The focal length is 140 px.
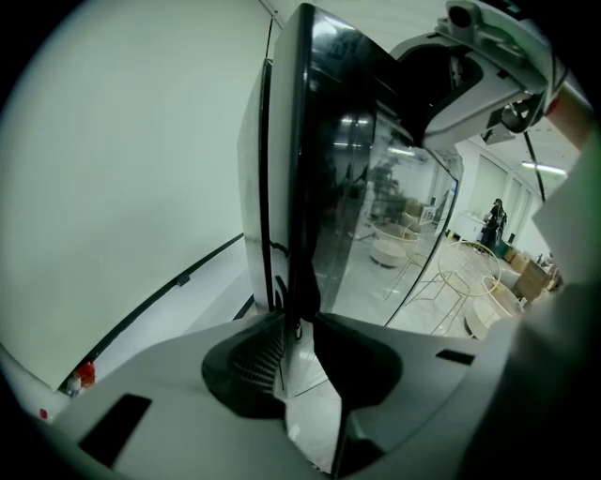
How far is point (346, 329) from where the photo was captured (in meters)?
0.07

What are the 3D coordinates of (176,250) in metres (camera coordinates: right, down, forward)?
(-0.614, 0.045, 0.579)

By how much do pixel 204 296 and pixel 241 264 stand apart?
0.31 metres

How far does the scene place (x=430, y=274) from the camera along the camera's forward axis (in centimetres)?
124.2

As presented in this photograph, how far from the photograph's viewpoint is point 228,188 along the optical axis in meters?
0.83

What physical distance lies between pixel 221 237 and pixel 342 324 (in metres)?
0.97

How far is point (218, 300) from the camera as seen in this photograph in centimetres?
69.1

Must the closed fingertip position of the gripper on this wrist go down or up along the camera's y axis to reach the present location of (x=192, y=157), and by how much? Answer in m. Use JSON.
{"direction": "up", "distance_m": 0.464}

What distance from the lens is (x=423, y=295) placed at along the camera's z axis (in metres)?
1.15

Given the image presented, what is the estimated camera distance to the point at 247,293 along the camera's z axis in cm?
92.0

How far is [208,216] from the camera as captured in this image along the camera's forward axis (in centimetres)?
73.6

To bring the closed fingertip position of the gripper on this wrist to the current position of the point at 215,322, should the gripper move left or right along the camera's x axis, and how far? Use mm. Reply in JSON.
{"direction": "left", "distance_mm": 492}

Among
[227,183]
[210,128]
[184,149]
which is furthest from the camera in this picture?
[227,183]

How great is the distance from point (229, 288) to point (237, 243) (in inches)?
16.90

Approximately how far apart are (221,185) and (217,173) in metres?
0.07

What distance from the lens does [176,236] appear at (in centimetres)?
56.8

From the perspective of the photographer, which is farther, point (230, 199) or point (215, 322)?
point (230, 199)

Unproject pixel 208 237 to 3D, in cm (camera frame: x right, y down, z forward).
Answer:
(-54.7, -2.5, 76.9)

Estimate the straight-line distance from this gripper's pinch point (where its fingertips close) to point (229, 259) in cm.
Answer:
96.5

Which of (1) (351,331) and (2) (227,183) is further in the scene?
(2) (227,183)

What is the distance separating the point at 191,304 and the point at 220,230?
1.570 feet

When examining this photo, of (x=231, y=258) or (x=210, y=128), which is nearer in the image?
(x=210, y=128)

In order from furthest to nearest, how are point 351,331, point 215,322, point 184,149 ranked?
1. point 215,322
2. point 184,149
3. point 351,331

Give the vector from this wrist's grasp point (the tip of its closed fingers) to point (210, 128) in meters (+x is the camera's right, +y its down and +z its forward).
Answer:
(-0.478, -0.657, 0.454)

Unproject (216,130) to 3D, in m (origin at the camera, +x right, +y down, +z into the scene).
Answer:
(-0.458, -0.617, 0.602)

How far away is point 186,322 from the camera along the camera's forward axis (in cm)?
52.9

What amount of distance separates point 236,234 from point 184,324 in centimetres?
68.2
